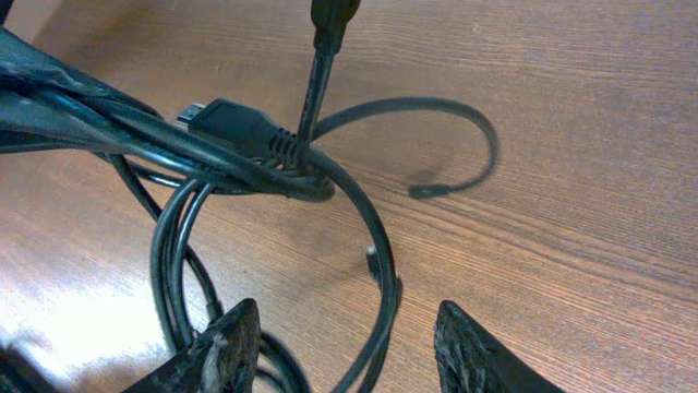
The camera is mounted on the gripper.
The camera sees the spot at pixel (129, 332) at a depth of 39.3 cm.
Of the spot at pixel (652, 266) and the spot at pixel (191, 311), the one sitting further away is the spot at pixel (191, 311).
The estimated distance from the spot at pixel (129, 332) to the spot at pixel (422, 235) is 34.1 cm.
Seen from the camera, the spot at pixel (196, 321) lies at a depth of 36.7 cm.
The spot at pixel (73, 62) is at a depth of 66.3 cm.
